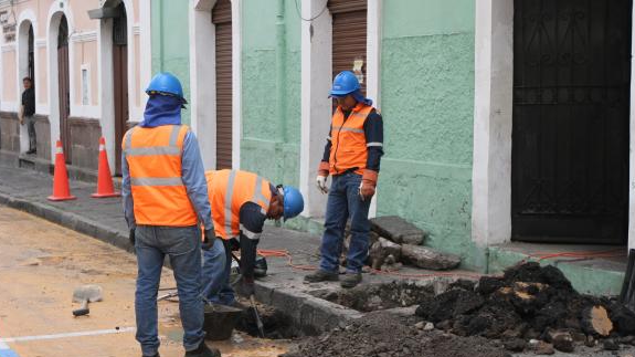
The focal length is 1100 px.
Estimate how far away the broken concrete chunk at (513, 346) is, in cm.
670.3
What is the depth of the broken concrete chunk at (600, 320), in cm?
693.8
